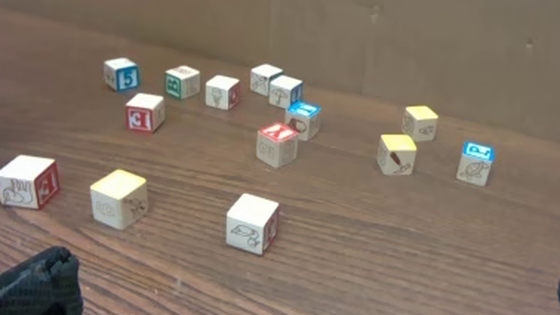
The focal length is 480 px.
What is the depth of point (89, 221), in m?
0.374
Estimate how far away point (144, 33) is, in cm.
77.6
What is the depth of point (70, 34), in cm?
75.3
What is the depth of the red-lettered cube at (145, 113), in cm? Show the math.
Real size ≈ 4.1 cm
Endpoints: (145, 93), (145, 132)
Size in the image = 132 − 93 = 39 px
Distance = focal length × real size ÷ size in the image = 480 × 4.1 ÷ 39 = 50.5 cm
